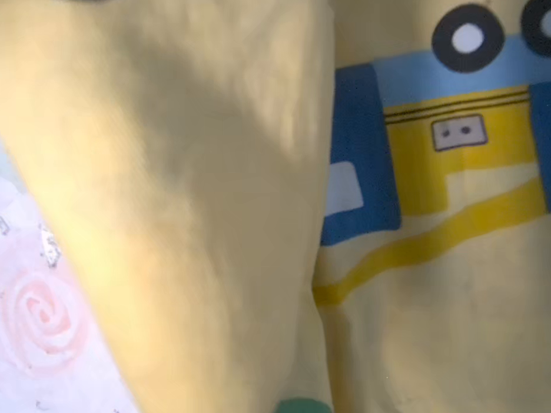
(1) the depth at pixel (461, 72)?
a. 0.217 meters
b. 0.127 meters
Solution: b
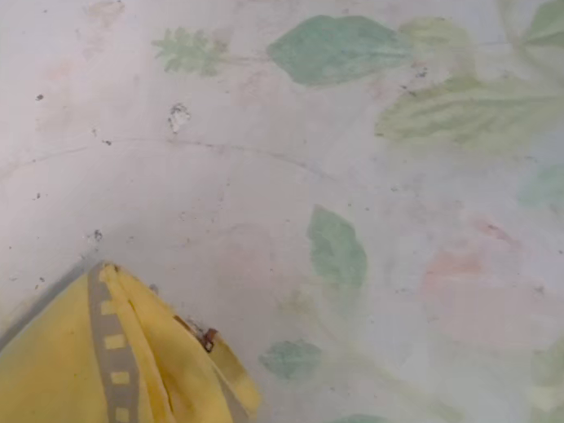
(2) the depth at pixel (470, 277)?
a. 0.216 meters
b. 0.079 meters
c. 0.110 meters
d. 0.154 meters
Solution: a
